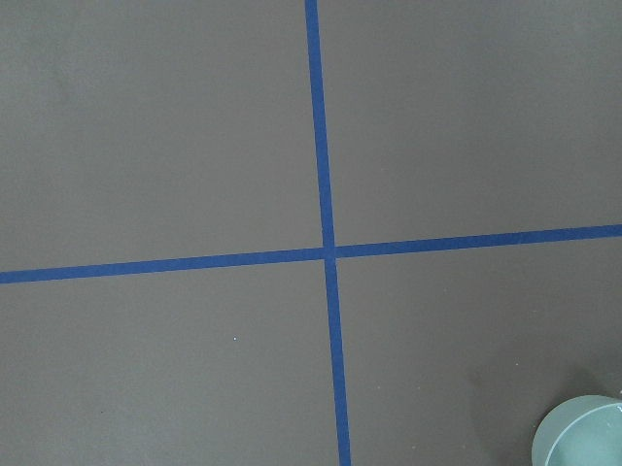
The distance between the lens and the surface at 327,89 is 38.0 cm.
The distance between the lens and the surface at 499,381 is 38.7 cm.
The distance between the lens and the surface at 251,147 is 38.4 cm.
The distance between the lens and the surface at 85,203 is 38.9 cm.
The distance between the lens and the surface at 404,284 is 38.5 cm.
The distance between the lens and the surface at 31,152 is 38.8 cm.
